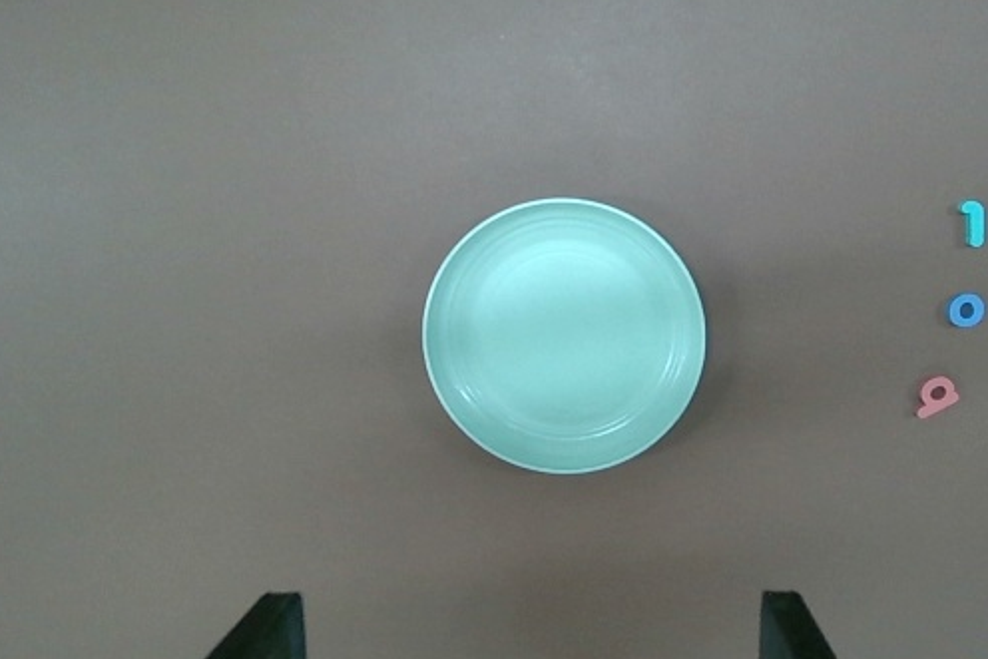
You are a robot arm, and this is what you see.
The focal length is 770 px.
Question: How much up-down offset separates the green plate near [566, 335] from the TCP's approach line in the tool frame?
Answer: Nudge it 0.6 inches up.

Question: How far must I push the gripper forward so the fingertips line up with the green plate near [566, 335]?
Answer: About 15.7 inches.

